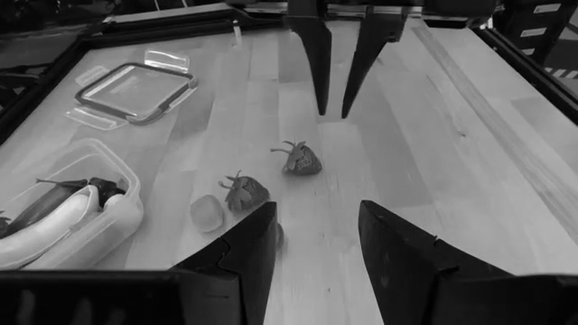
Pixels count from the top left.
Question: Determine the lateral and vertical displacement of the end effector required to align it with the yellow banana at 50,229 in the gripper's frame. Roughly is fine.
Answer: 0.22 m left; 0.08 m down

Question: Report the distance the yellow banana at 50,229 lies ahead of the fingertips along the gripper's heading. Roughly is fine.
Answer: about 0.12 m

